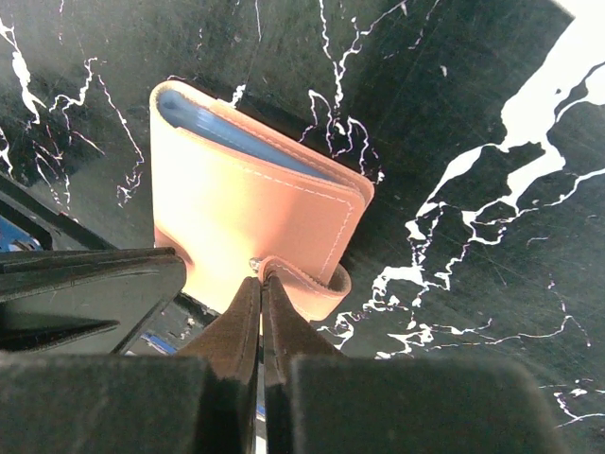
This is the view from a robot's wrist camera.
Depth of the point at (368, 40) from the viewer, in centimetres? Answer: 10.0 cm
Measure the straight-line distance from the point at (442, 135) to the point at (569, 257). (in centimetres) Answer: 4.9 cm
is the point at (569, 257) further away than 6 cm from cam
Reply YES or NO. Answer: YES
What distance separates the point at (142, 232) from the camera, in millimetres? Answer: 203 mm
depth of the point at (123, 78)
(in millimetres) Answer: 139 mm
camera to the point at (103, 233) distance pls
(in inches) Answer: 8.7 in
